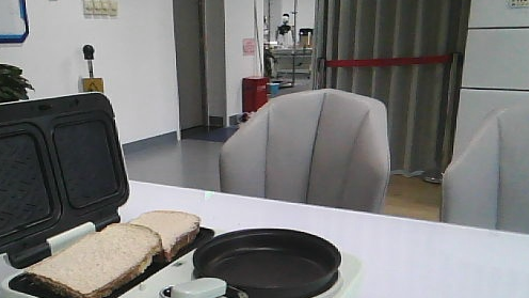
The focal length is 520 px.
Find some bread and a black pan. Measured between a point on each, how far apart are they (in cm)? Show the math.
Bread: at (105, 260), depth: about 58.3 cm
Black pan: at (275, 265), depth: about 61.3 cm
Offset across the image: about 19.2 cm
Depth offset = 61.3 - 58.3 = 3.0 cm
Straight-line distance = sqrt(offset across the image^2 + depth offset^2) = sqrt(19.2^2 + 3.0^2) = 19.4 cm
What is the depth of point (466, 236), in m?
0.834
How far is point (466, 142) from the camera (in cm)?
123.1
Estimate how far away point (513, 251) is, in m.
0.777
